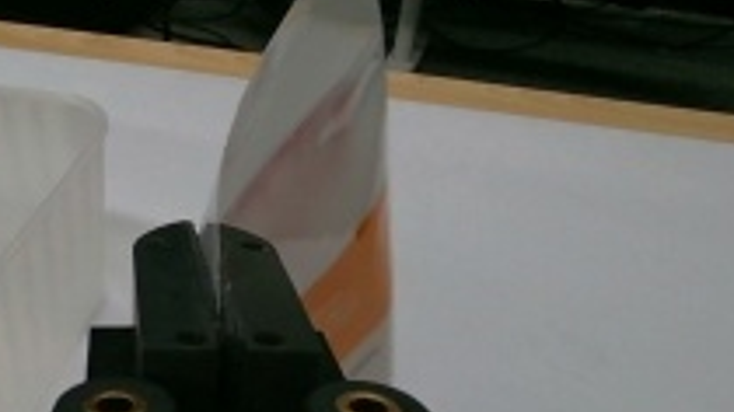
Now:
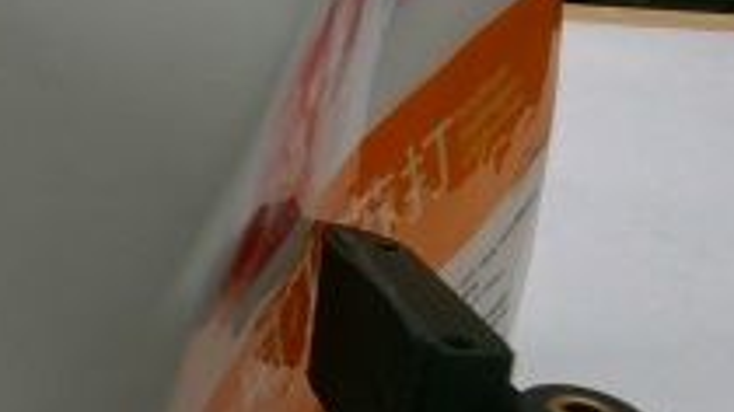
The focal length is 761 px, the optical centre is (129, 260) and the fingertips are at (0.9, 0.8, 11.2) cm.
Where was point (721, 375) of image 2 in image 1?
out of view
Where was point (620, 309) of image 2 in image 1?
[518, 405]
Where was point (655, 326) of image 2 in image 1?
out of view
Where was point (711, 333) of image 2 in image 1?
out of view
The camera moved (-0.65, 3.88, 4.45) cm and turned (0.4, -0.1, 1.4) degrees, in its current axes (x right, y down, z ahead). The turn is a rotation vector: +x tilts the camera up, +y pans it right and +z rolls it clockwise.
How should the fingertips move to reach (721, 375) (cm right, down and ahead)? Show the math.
In image 1: out of view, so can't triangulate
Depth: about 22.2 cm
Right of the camera: about 17.5 cm
Down from the camera: about 3.4 cm
Offset = (right, down, depth) - fingertips = (17.5, 3.4, 22.2) - (0.9, 0.8, 11.2) = (16.6, 2.6, 11.0) cm
Between the fingers? no
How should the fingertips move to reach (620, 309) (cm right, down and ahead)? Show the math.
In image 1: (518, 405)
Lens distortion: small
With the camera's turn undone = (518, 405) rotated by (-0.4, 0.1, -1.4) degrees = (524, 401)
Parallax in x = 524 - 620 = -96 px
Pixels from centre = 524 - 129 = 395 px
Depth = (focal length * move right - pixels from centre * move ahead) / parallax = (761 * (-0.65) - 395 * 4.45) / (-96) = (-494.65 - 1757.75) / (-96) = -2252.4 / (-96) = 23.5 cm
Right of the camera = (x - centre x) * depth / focal length = (620 - 129) * 23.5 / 761 = 15.2 cm
Down from the camera = (y - centre y) * depth / focal length = (309 - 260) * 23.5 / 761 = 1.5 cm
Offset = (right, down, depth) - fingertips = (15.2, 1.5, 23.5) - (0.9, 0.8, 11.2) = (14.3, 0.7, 12.3) cm
Between the fingers? no
